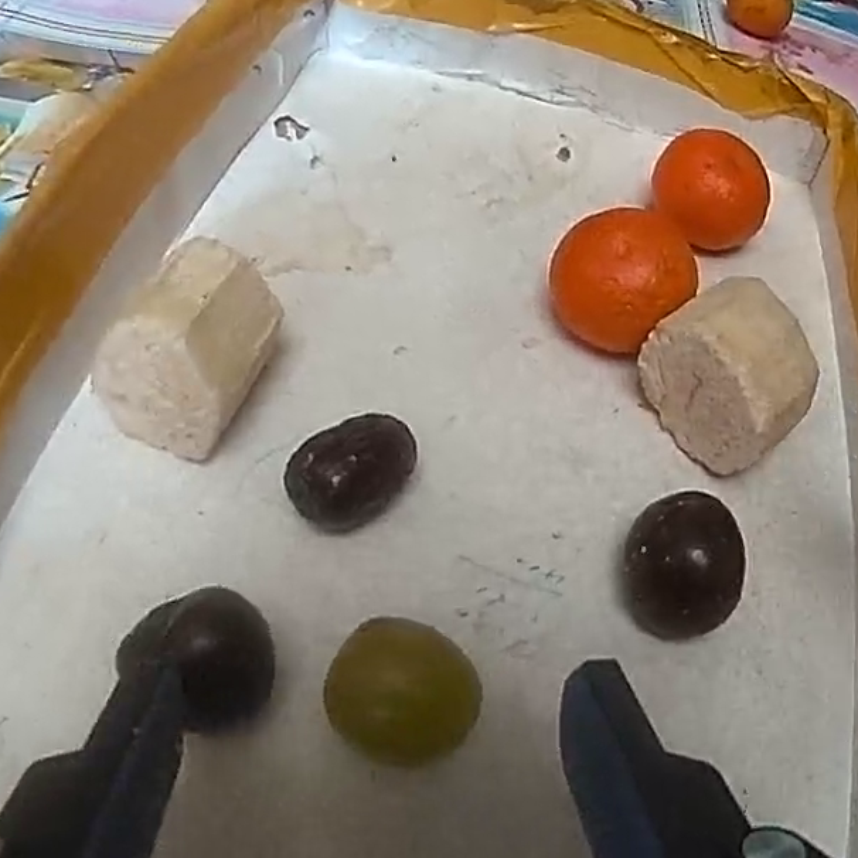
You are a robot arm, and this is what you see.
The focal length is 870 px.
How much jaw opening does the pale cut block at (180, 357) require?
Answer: About 2.9 cm.
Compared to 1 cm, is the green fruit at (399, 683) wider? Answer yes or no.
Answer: Yes.
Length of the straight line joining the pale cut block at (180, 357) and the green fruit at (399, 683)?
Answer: About 7.2 cm.
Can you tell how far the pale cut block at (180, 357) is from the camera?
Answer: About 16.0 cm.
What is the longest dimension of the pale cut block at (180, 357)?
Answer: About 4.4 cm.
